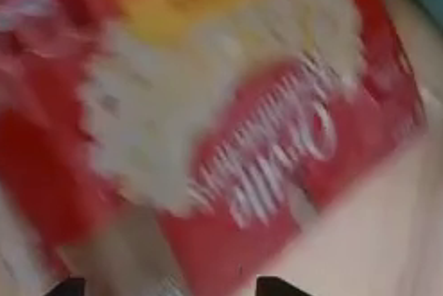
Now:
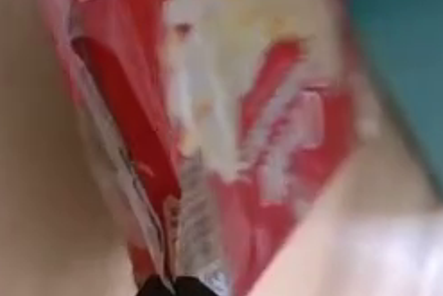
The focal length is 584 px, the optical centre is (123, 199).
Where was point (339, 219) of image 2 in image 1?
[425, 186]
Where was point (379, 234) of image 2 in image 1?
out of view
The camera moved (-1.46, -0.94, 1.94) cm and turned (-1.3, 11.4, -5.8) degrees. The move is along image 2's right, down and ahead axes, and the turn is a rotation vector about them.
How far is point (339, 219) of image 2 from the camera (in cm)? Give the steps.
Match in image 1: (425, 186)
Lens distortion: small
Corrected for the turn = (425, 186) rotated by (1.3, -11.4, 5.8) degrees = (290, 197)
Disparity in x = 290 - 339 = -49 px
Pixels from centre = 290 - 123 = 167 px
Depth = (focal length · move right - pixels from centre · move ahead) / disparity = (584 · (-1.46) - 167 · 1.94) / (-49) = (-852.64 - 323.98) / (-49) = -1176.62 / (-49) = 24.0 cm
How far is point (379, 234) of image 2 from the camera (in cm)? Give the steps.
Match in image 1: out of view, so can't triangulate
Depth by eye ≈ 27.8 cm
